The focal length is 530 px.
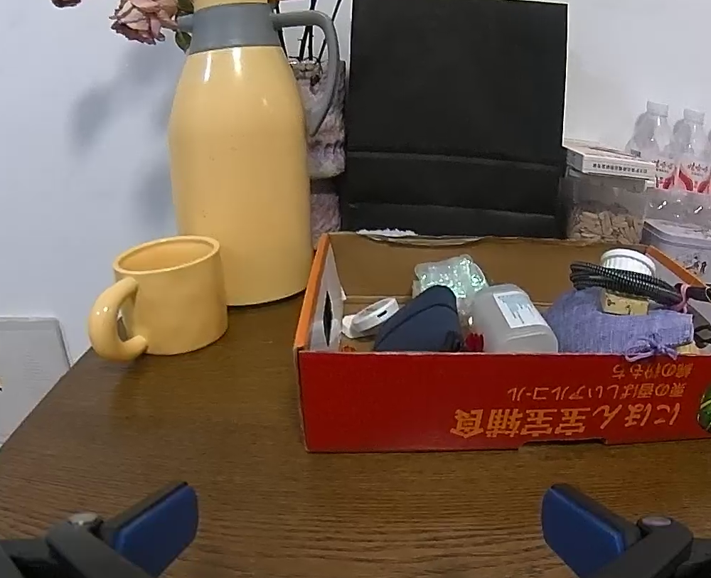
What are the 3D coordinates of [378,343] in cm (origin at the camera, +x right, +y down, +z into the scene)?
(1.6, 3.8, 36.2)

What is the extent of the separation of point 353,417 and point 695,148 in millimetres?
648

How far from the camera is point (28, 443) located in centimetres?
31.2

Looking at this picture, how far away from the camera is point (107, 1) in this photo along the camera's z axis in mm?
665

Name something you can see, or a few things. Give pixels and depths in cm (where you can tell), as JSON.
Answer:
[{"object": "black bag", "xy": [456, 111], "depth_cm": 58.7}, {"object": "yellow jug", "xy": [234, 161], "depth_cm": 46.3}, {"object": "white bottle", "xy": [512, 319], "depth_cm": 32.0}, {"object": "black cable", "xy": [632, 279]}, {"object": "purple pouch", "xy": [618, 326], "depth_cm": 30.5}, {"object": "yellow mug", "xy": [171, 296], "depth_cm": 40.7}]

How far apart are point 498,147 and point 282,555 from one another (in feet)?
1.670

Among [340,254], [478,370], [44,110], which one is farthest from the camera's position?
[44,110]

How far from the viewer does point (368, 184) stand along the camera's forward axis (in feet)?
2.071

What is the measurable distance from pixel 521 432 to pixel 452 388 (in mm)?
57

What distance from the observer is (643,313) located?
318 mm

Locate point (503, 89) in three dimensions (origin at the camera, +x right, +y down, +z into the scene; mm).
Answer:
(168, -236, 567)

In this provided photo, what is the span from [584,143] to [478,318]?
0.420 meters

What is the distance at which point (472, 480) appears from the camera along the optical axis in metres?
0.281

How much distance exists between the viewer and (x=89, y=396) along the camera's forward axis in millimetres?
370

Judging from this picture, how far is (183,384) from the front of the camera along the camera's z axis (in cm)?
38.3

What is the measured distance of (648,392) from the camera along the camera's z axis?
0.283 m

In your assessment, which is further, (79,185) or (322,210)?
(79,185)

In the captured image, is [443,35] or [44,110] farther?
[44,110]
